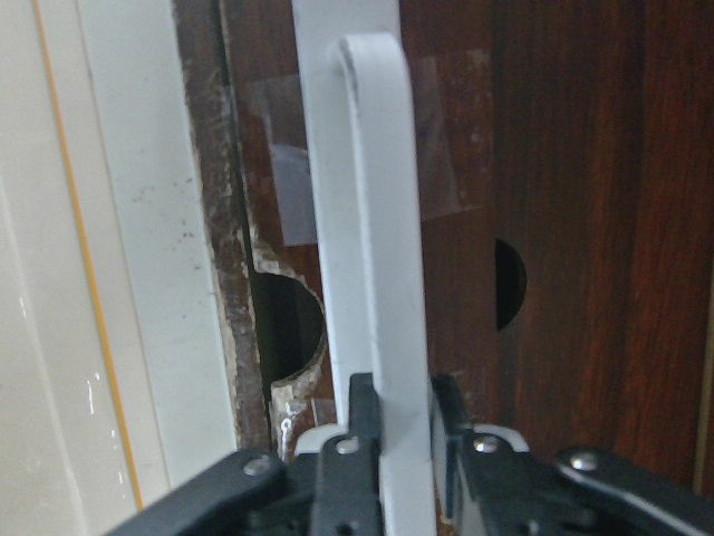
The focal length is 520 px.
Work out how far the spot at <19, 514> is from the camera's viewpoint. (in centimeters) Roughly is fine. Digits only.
19
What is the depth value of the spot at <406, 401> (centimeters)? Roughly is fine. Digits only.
14
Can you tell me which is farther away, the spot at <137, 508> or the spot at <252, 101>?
spot at <137, 508>
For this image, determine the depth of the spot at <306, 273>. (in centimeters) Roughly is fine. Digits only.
18
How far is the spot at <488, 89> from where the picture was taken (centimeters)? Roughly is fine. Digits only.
17
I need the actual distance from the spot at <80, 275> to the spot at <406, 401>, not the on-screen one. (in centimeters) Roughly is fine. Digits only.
12
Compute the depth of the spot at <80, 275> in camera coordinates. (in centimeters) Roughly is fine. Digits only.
17
